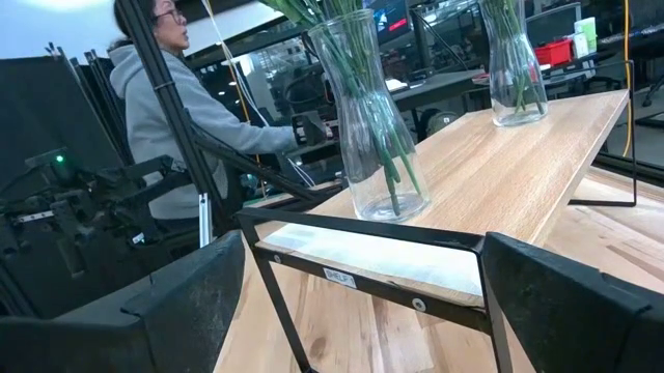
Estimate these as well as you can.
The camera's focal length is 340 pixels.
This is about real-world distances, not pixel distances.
From the spot at 212,343 to the spot at 45,33 it is 312.7 centimeters.
The z-distance from the camera to the spot at 367,154 is 24.2 centimeters.
The estimated distance from the spot at 450,297 to the spot at 222,22 is 414.0 centimeters.
Between the spot at 403,285 and the spot at 222,22, the one more in the foreground is the spot at 403,285.
Of the pair the spot at 450,297 and the spot at 14,286, the one farther out is the spot at 14,286.
